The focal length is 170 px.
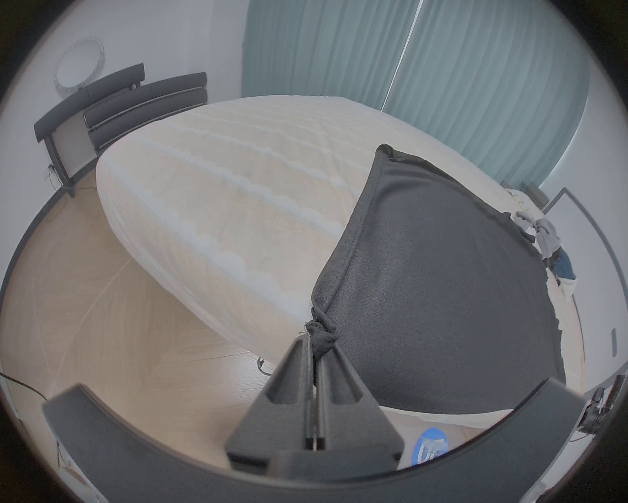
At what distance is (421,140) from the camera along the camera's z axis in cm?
59.0

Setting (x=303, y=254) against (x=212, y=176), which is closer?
(x=303, y=254)

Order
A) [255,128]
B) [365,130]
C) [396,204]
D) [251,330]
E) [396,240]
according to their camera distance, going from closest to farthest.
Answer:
[251,330] < [396,240] < [396,204] < [255,128] < [365,130]

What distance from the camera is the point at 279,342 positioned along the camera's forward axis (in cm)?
11.9

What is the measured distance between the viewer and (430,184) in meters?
0.246

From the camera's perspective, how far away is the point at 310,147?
248 mm

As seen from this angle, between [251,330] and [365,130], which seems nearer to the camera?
[251,330]

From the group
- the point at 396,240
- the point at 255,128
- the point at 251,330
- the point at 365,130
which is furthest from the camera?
the point at 365,130

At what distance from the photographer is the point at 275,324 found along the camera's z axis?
0.112 m

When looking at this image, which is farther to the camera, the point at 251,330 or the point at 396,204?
the point at 396,204

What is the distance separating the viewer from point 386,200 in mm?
194

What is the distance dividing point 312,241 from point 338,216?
4.2cm

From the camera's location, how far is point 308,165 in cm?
21.1

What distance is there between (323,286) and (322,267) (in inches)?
0.62

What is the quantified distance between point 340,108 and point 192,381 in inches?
43.27

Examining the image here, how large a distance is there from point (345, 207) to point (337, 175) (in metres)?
0.064

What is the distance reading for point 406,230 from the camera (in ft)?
0.567

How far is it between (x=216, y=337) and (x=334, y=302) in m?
0.487

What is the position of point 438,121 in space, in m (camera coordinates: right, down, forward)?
(1.028, -1.065, 0.974)

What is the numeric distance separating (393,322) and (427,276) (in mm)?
66

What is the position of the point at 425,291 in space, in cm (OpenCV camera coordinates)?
(10.3, 3.7, 13.7)

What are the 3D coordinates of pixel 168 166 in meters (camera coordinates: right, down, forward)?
(-0.186, -0.109, 0.163)

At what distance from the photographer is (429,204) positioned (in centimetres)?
21.2
